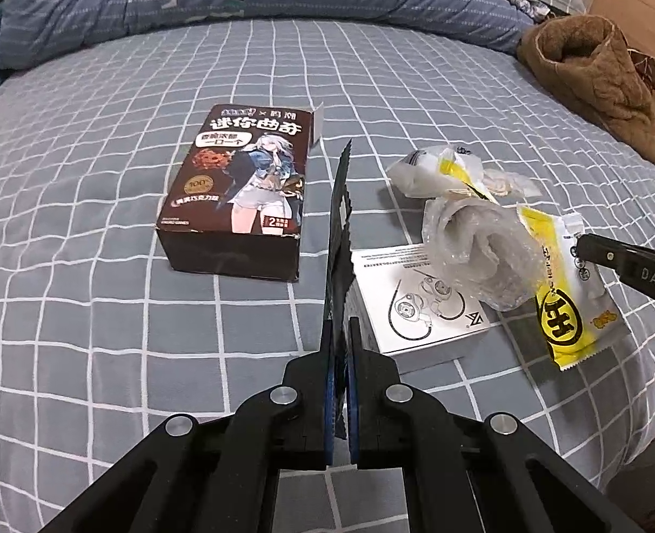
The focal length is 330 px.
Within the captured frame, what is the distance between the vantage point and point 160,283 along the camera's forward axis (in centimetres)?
20.8

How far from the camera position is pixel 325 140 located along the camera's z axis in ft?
1.06

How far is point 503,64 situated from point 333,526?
0.93 m

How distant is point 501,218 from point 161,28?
865 millimetres

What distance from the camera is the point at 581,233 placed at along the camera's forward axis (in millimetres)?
201

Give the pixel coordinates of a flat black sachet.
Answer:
(340, 232)

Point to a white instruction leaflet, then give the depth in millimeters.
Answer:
[412, 303], 181 millimeters

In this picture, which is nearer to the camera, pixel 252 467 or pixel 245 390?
pixel 252 467

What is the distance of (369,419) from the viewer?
0.234 feet

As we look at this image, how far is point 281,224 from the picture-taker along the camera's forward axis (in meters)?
0.19

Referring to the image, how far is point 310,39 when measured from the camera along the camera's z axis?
0.55 m

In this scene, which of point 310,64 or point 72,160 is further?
point 310,64

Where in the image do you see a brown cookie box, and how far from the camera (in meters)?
[239, 189], 0.202 meters

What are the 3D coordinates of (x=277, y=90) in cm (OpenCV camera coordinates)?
(-6.8, -23.3, 39.5)

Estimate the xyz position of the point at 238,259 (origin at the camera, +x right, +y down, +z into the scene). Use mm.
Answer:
(-56, -4, 203)

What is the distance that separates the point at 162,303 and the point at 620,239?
1.601 ft

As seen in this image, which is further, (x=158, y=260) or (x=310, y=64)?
(x=310, y=64)

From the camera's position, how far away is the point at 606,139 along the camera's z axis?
1.509ft

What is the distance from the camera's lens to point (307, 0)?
1.911 ft

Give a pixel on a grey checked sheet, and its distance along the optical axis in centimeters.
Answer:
(72, 276), 20.1 centimeters

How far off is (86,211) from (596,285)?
0.42 metres
